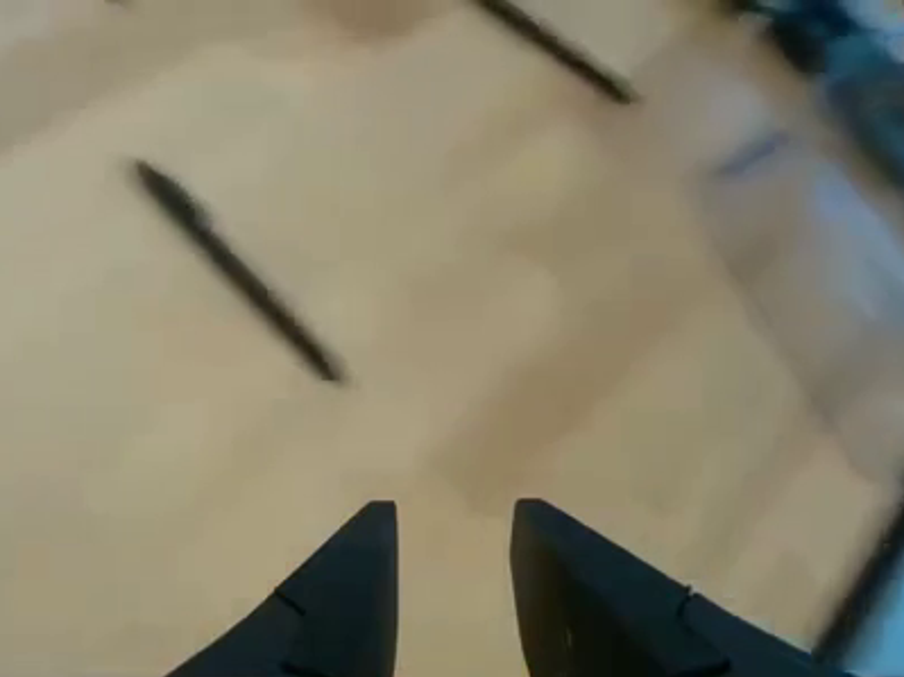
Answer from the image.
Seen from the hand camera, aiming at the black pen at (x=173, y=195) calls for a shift up.
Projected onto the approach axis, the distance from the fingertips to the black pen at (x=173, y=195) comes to 28 centimeters.
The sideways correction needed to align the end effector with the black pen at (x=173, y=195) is 11 centimeters to the left.
